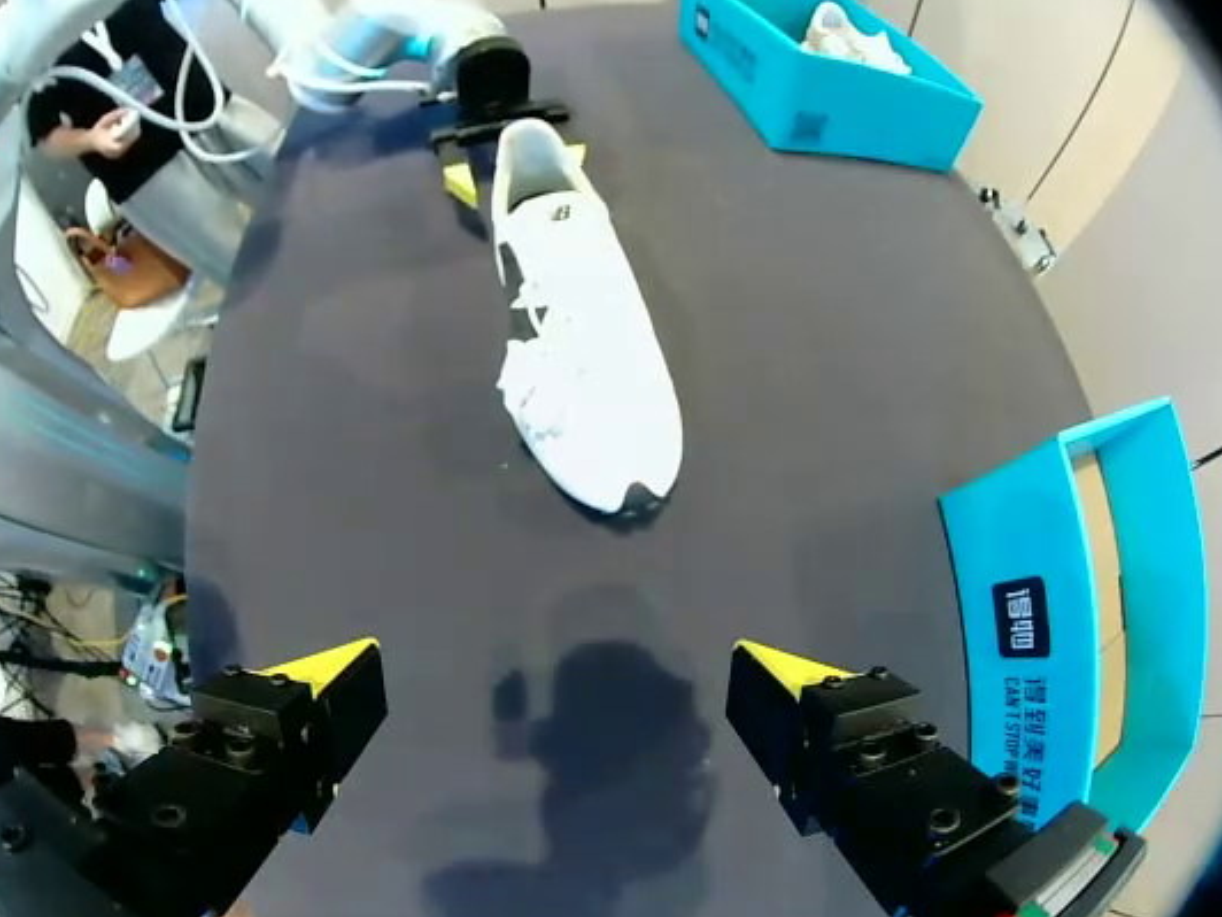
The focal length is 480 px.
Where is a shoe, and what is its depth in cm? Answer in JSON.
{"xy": [584, 380], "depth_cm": 27.9}
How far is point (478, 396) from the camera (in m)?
0.36
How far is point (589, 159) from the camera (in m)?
0.43
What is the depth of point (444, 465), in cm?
34.5
